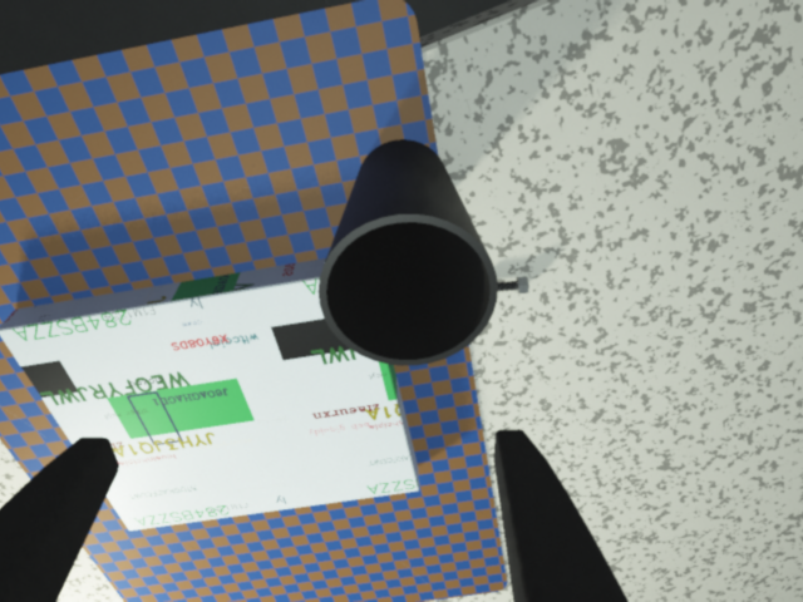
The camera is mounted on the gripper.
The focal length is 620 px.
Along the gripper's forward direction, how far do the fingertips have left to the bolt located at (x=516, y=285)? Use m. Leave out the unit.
0.221
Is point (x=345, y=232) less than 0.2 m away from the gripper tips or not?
yes
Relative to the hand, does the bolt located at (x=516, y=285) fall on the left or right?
right
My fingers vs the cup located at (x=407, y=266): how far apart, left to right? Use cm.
1.9 to the right
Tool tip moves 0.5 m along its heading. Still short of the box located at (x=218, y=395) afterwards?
no
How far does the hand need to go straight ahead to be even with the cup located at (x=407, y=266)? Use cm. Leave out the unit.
17.9
